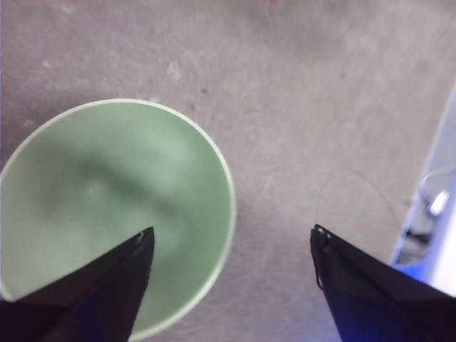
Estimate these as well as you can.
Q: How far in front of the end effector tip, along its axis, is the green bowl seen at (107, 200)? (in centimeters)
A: around 15.1 centimeters
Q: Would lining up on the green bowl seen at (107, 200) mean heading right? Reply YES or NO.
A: NO
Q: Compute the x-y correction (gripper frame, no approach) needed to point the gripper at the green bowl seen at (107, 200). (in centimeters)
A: 11.3 centimeters left and 5.6 centimeters down
